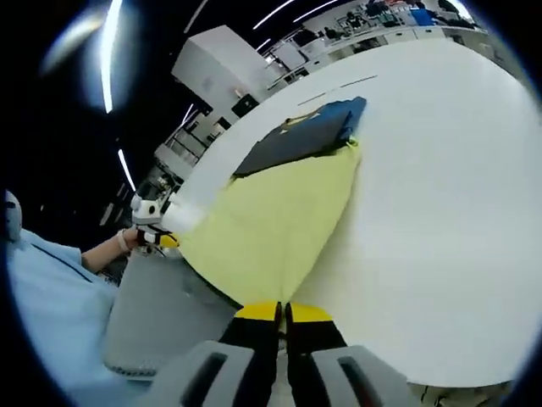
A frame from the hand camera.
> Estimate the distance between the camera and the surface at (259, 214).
The depth is 24.5 cm.
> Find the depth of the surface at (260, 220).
23.6 cm or so.
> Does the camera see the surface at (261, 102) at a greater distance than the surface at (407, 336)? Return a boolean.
true
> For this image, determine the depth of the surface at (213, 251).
Estimated at 26.4 cm.
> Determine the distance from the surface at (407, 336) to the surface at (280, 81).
They're about 313.7 cm apart.
